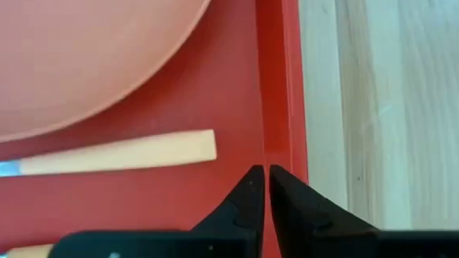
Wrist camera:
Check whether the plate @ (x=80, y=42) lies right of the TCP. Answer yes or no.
no
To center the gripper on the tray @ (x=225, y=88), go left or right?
left
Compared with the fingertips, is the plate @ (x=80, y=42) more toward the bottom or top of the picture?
top
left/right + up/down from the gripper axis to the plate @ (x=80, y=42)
left: 10.4 cm; up: 5.5 cm
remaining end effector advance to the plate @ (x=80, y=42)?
approximately 6.1 cm
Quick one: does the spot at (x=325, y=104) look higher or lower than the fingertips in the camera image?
higher
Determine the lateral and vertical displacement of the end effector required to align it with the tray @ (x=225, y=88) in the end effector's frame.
left: 2.0 cm; up: 2.7 cm
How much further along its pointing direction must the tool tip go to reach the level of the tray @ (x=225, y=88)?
approximately 6.9 cm
